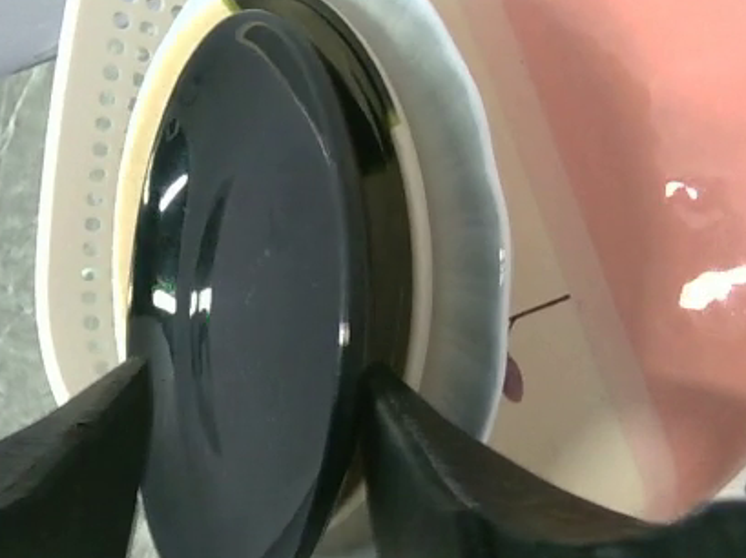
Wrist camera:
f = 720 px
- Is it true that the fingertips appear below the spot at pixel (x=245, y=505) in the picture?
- No
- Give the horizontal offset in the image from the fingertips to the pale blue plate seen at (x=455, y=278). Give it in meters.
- 0.040 meters right
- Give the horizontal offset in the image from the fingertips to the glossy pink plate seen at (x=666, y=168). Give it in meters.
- 0.084 meters right
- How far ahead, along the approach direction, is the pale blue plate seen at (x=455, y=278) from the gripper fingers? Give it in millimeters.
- About 10 millimeters
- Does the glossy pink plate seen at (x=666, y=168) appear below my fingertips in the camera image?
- No
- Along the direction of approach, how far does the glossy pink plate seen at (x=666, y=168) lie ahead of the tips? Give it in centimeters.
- About 3.0 centimeters
